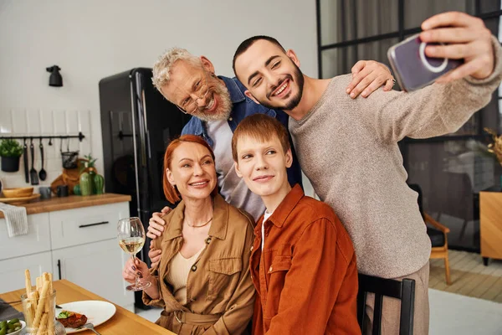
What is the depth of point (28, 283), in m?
1.178
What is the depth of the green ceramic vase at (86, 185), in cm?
346.7
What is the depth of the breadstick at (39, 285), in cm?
115.8
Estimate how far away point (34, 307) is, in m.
1.128
